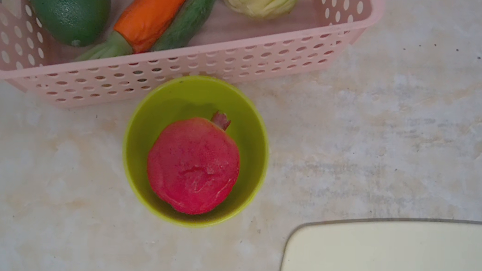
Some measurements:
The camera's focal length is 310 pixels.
> Splitting the image down the middle and listing items per half, on which half's list, left or right, does the carrot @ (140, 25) appear?
left
> To move the carrot away from the middle of the image, do I slide it left or right?
left
